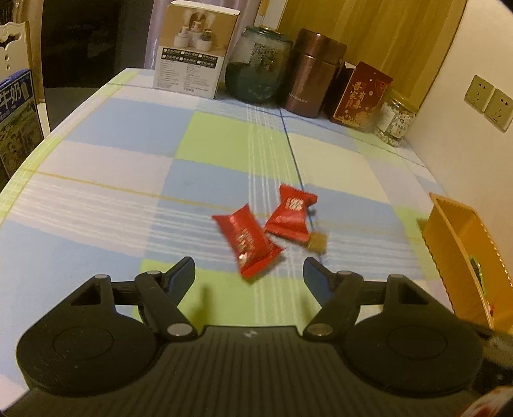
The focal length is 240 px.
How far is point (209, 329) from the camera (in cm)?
6.1
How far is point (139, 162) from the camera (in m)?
0.267
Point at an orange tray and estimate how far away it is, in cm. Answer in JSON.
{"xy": [455, 233], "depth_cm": 23.8}
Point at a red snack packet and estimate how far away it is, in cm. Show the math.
Position in the image: (255, 251)
Edges: (236, 211), (265, 267)
Size in pixels = √((265 − 236)² + (267 − 211)²) = 63 px
Physical size ≈ 5.6 cm
Distance = focal length × physical size / size in pixels = 240 × 5.6 / 63 = 21.3 cm
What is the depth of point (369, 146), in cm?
50.2
